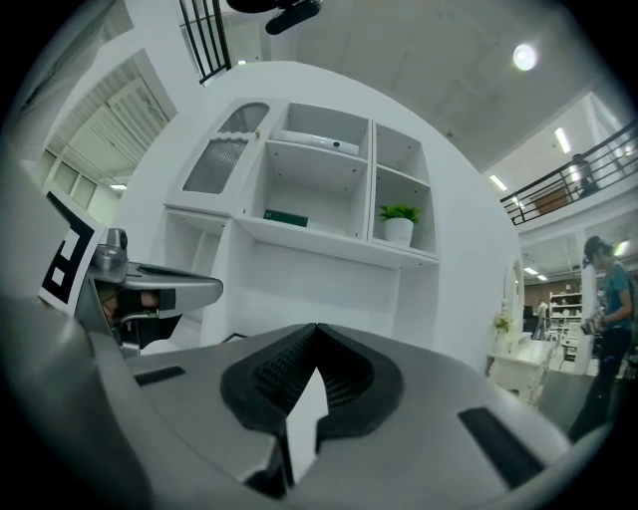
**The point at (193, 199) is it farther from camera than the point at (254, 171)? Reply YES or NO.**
NO

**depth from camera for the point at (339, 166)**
54.0 cm

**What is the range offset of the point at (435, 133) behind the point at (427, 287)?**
54.0 cm

